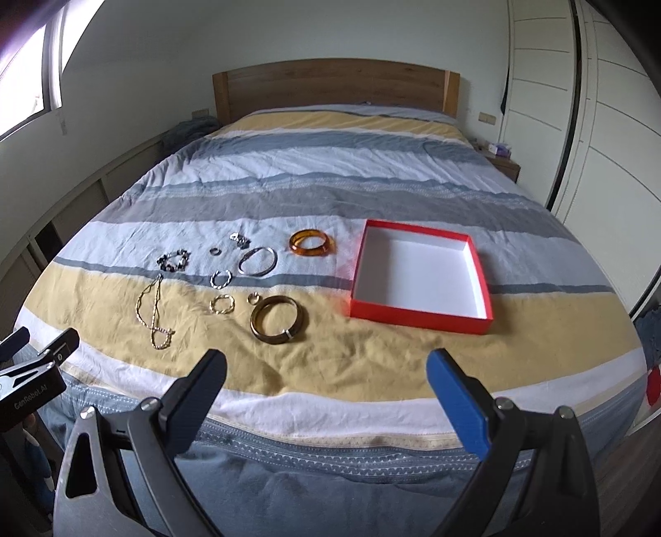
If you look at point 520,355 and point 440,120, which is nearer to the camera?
point 520,355

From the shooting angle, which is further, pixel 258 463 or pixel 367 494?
pixel 258 463

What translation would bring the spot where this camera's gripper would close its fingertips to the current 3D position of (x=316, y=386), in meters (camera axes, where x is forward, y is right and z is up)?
(0.141, -0.013, -0.086)

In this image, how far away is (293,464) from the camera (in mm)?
187

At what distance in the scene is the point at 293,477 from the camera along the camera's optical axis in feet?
0.539

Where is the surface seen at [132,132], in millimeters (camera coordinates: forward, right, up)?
(1217, -1434, 1072)

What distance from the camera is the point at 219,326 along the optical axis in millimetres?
325

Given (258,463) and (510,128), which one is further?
(510,128)

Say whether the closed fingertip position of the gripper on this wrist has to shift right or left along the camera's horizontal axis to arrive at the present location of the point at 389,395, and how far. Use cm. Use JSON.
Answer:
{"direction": "right", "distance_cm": 6.9}

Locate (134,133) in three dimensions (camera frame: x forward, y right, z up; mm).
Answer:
(1243, -1434, 1077)

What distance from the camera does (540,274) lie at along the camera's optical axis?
1.238 feet

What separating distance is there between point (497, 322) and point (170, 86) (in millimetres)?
2502

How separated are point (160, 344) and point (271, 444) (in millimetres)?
229

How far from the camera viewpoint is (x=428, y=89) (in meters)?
1.387

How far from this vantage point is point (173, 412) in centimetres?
6.0

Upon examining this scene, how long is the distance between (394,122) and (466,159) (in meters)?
0.583

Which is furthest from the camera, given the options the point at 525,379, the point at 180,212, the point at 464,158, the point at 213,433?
the point at 464,158

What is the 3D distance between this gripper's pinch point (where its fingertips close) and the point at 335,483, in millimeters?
137

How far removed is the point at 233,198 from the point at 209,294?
35.2cm

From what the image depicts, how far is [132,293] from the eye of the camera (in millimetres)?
375

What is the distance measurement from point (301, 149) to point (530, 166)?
1.571 m

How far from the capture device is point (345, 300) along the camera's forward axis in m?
0.358

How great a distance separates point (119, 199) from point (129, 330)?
0.721 meters

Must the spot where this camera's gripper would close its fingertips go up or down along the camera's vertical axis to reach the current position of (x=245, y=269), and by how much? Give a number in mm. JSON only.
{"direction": "up", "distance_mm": 52}

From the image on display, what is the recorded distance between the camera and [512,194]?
65.7cm

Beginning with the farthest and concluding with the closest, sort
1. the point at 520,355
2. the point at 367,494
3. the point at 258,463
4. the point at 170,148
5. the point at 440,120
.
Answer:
the point at 170,148, the point at 440,120, the point at 520,355, the point at 258,463, the point at 367,494

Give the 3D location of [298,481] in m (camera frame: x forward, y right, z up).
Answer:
(0.160, -0.024, -0.170)
